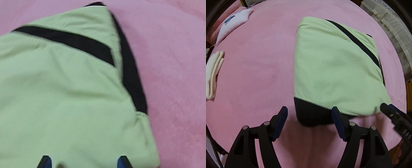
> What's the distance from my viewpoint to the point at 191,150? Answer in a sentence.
The camera sees the point at 191,150 at a depth of 14 cm.
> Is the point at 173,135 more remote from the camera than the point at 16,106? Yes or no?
No.
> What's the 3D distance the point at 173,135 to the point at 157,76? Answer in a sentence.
As the crow flies, the point at 173,135 to the point at 157,76 is 8 cm.
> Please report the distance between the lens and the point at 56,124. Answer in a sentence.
Measured from the camera, the point at 56,124 is 17 cm away.
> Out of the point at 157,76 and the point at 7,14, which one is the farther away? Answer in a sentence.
Of the pair the point at 157,76 and the point at 7,14, the one farther out is the point at 7,14.
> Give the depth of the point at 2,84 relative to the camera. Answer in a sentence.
The photo places the point at 2,84 at a depth of 20 cm.
